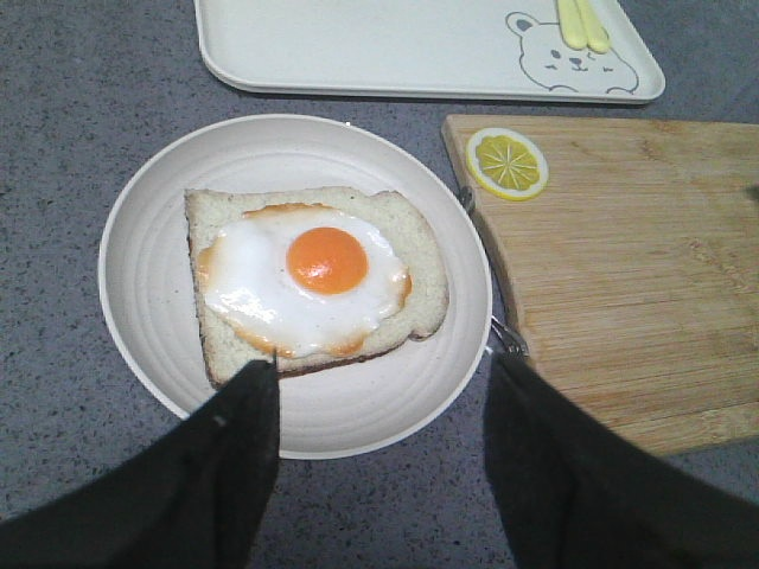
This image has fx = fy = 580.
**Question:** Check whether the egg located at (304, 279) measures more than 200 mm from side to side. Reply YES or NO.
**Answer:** NO

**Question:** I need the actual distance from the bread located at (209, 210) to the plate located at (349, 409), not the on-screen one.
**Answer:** 124 mm

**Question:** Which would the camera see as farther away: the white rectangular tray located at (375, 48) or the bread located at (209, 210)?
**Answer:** the white rectangular tray

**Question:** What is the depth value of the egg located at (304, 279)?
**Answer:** 292 mm

